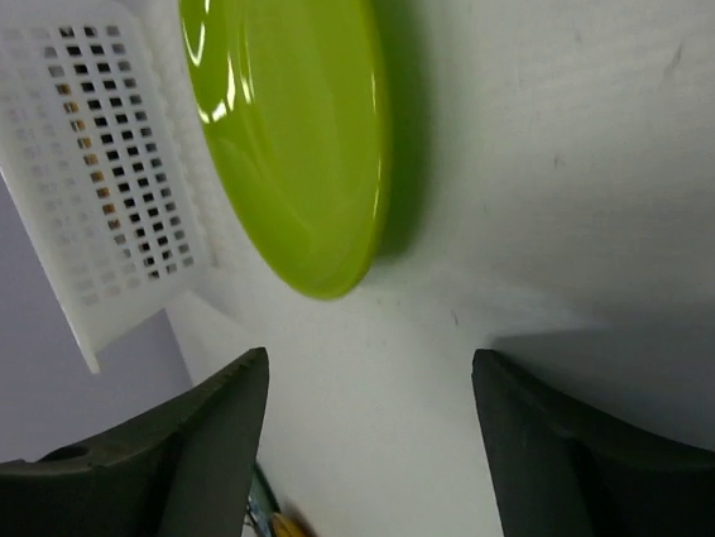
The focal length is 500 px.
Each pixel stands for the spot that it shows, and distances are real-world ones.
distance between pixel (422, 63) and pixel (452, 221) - 43 millimetres
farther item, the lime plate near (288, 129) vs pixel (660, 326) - the lime plate near (288, 129)
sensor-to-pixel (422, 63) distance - 131 millimetres
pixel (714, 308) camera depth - 88 millimetres
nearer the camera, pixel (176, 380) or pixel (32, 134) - pixel (32, 134)
